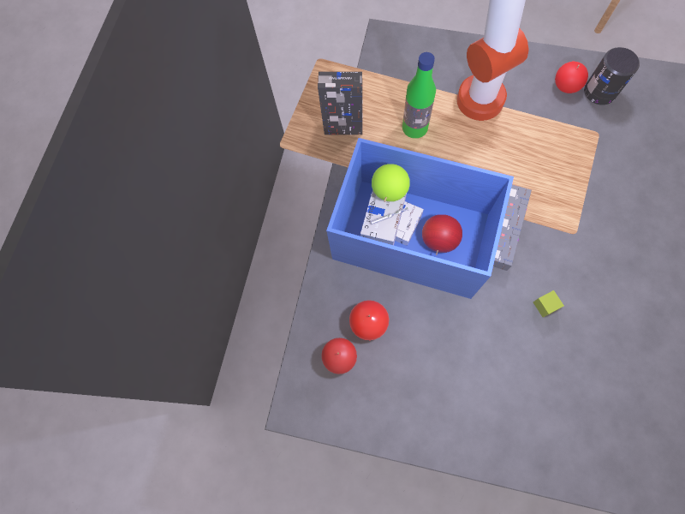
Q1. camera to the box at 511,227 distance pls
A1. 1029 mm

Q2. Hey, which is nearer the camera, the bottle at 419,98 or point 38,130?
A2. The bottle at 419,98

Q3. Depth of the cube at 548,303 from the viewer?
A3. 977 mm

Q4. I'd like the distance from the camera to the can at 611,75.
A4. 1061 mm

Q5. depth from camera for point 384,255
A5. 935 mm

